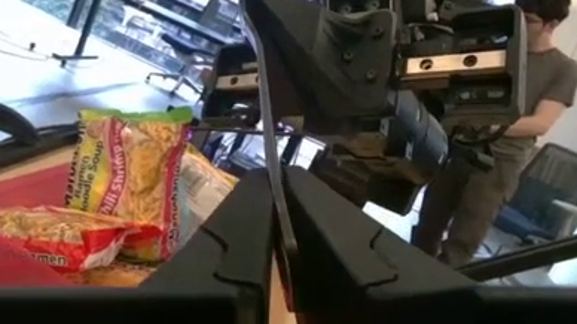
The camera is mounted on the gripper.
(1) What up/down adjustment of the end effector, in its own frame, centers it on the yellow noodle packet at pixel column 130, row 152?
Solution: The up/down move of the end effector in its own frame that lines it up with the yellow noodle packet at pixel column 130, row 152 is 13 cm down.
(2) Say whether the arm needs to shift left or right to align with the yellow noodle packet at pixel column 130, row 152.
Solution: To line up with the yellow noodle packet at pixel column 130, row 152, the gripper must shift left.
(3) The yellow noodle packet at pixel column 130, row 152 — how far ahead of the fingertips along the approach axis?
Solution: Counting only the direction the gripper points, the yellow noodle packet at pixel column 130, row 152 is ahead of the jaw tips by 29 cm.
